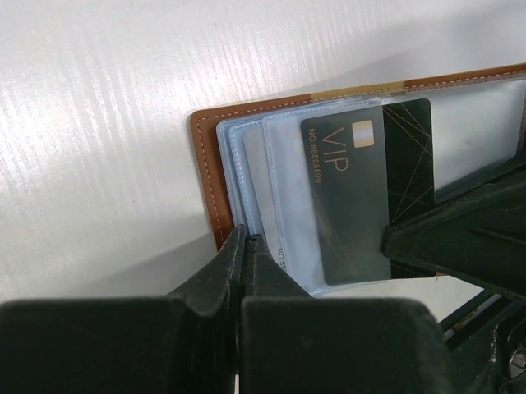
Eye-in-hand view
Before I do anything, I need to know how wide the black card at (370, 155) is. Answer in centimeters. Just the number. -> 5
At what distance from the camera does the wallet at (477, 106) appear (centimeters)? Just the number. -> 13
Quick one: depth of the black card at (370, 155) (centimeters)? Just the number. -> 14
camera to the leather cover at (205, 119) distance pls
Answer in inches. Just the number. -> 6
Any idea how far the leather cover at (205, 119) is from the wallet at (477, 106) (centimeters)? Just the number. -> 11
